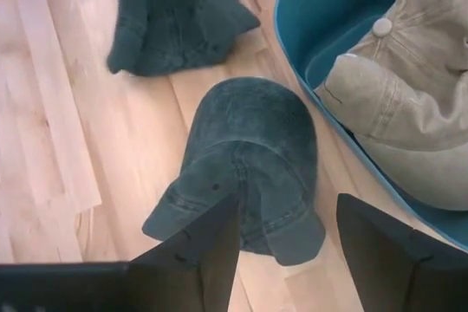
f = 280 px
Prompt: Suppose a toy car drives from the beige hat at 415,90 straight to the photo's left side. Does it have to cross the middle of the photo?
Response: yes

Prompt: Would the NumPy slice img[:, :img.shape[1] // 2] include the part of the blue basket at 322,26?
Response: no

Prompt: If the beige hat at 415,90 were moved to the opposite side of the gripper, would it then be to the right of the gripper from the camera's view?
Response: no

